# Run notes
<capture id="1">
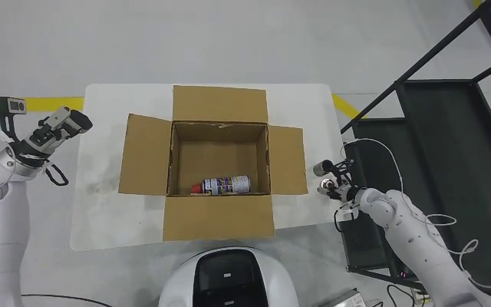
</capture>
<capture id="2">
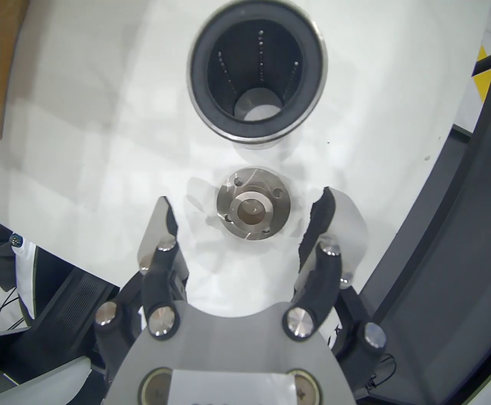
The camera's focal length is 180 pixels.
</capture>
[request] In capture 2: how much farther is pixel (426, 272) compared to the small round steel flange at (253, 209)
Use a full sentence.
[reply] With the small round steel flange at (253, 209) set to zero depth, pixel (426, 272) sits at 189 mm.
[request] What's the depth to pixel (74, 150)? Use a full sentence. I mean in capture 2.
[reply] Pixel (74, 150) appears at a camera distance of 161 mm.
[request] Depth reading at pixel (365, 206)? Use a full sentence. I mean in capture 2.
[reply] Pixel (365, 206) sits 136 mm from the camera.
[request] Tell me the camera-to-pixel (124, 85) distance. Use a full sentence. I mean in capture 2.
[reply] The estimated depth of pixel (124, 85) from the camera is 142 mm.
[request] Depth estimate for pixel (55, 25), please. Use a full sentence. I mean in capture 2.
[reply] The distance between the lens and pixel (55, 25) is 138 mm.
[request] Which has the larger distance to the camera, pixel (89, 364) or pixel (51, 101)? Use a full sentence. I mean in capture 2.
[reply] Of pixel (89, 364) and pixel (51, 101), the one sitting further away is pixel (89, 364).
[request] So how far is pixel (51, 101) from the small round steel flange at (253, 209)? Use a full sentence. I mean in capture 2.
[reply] The small round steel flange at (253, 209) lies at a distance from pixel (51, 101) of about 206 mm.
